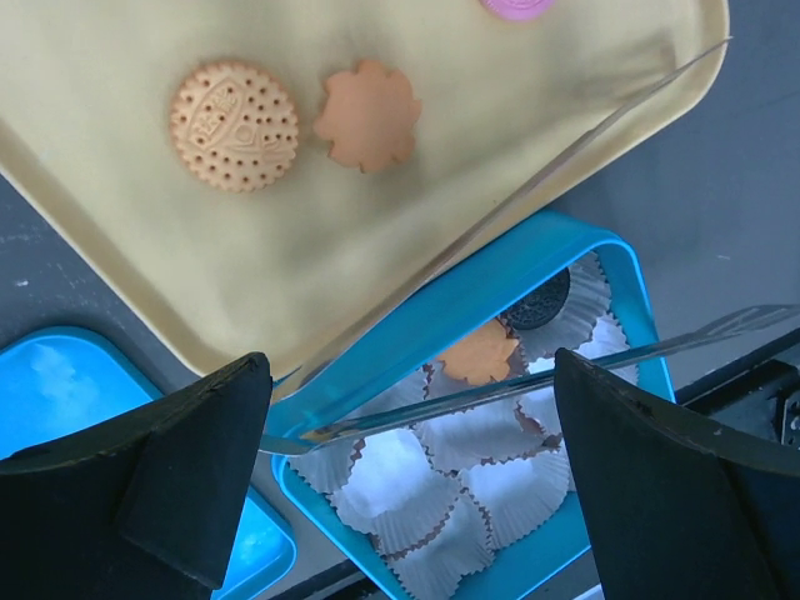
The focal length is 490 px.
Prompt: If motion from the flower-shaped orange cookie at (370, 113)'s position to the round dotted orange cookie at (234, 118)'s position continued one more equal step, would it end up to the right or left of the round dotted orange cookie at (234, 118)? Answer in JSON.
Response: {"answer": "left"}

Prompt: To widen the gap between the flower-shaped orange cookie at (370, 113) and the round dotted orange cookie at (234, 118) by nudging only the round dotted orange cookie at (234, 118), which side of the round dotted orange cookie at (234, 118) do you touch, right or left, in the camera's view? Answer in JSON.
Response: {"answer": "right"}

